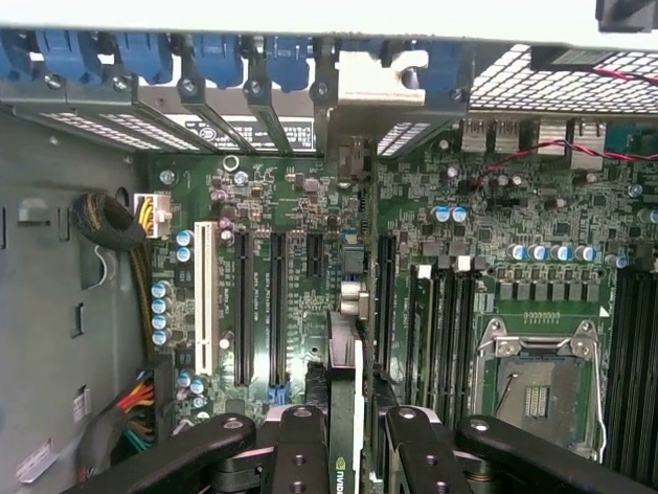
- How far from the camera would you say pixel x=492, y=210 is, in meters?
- 0.238 meters.
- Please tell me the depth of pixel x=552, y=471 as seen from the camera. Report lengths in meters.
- 0.081 meters.
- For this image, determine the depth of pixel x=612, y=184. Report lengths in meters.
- 0.239 meters.
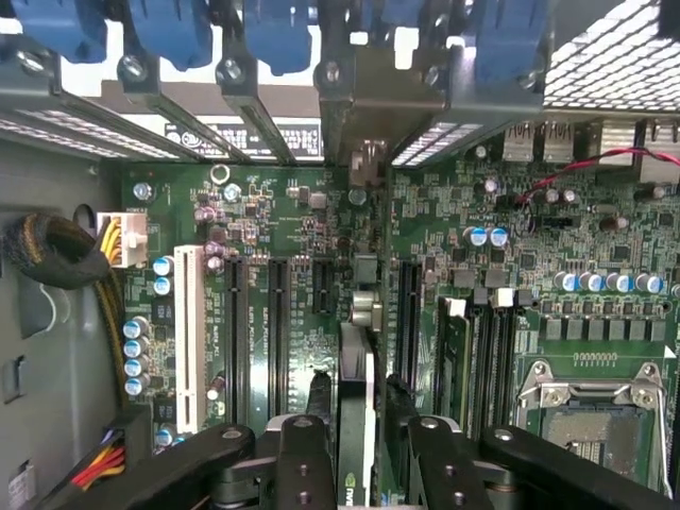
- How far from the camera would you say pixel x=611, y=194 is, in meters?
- 0.199 meters.
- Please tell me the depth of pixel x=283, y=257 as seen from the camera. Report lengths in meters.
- 0.197 meters.
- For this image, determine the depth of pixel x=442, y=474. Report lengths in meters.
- 0.082 meters.
